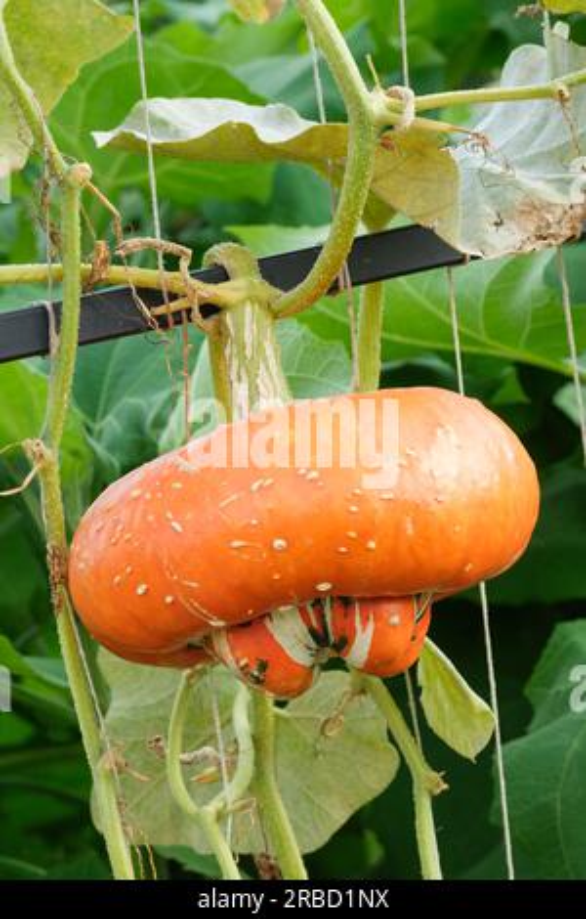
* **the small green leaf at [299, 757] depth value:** 1.60 m
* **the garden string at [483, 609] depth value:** 1.47 m
